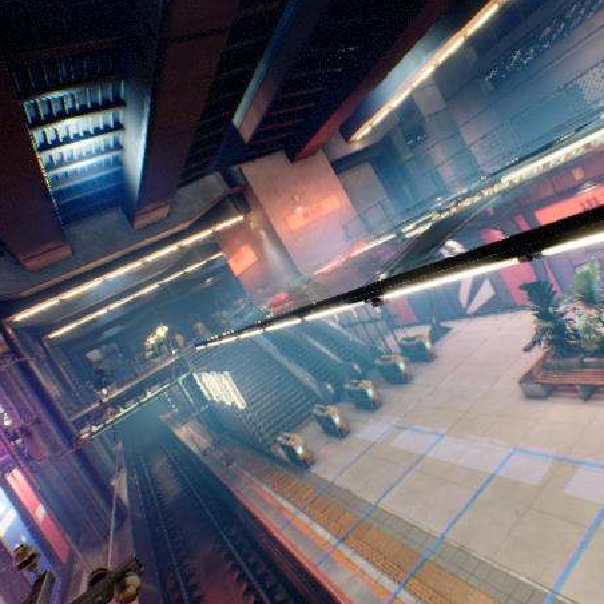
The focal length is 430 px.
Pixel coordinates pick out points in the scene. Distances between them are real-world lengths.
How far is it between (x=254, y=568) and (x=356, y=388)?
312 inches

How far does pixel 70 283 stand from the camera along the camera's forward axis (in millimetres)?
25756

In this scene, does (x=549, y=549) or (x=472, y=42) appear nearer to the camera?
(x=549, y=549)

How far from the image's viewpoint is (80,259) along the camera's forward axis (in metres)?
24.8

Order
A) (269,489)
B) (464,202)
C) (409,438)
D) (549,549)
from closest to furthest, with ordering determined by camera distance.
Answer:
(464,202) → (549,549) → (409,438) → (269,489)

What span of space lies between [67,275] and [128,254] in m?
3.49

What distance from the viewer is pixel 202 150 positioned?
23489mm

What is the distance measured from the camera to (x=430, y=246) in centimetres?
597

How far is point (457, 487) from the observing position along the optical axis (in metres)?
11.4

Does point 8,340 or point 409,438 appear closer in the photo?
point 409,438

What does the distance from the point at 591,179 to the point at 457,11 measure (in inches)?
470

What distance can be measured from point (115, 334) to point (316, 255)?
64526 mm

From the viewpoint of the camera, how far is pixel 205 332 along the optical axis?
33833 mm

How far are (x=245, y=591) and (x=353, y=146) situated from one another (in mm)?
28618

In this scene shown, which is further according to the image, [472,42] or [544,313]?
[472,42]

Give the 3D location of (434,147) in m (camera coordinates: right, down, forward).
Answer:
(14.66, -16.91, 44.62)

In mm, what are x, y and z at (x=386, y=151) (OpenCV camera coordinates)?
(7414, -12949, 35543)

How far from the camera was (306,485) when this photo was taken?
16.6 metres

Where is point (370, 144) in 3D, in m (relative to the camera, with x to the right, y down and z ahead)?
(5.63, -12.60, 33.25)

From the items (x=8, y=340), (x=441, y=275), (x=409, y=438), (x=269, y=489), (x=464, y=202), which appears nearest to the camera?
(x=441, y=275)

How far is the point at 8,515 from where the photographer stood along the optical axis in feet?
55.4

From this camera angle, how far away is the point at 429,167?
47.3 meters

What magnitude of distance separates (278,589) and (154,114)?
1570 cm
